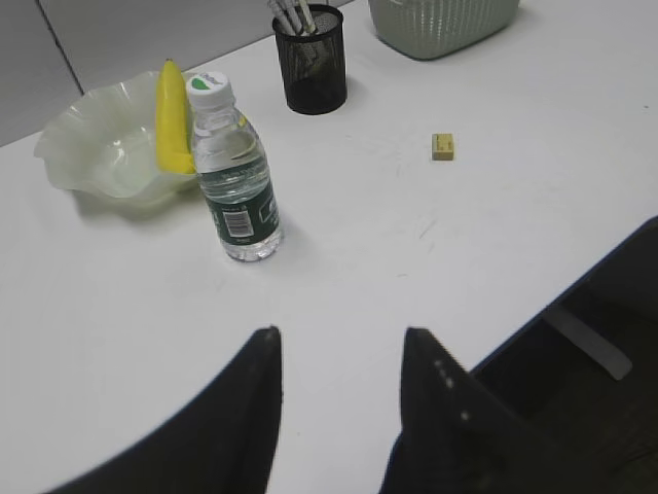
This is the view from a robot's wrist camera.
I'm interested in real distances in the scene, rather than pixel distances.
- the spot at pixel x=260, y=131 to the spot at pixel x=589, y=445 dist: 89.4 centimeters
- the spot at pixel x=589, y=445 distance from viewpoint: 100.1 centimeters
- the spot at pixel x=260, y=131 z-depth: 60.9 centimeters
- closer: the spot at pixel x=492, y=305 or the spot at pixel x=411, y=214: The spot at pixel x=492, y=305
- depth at the spot at pixel x=313, y=284: 44.4 centimeters
- measured depth of the spot at pixel x=302, y=425: 35.9 centimeters
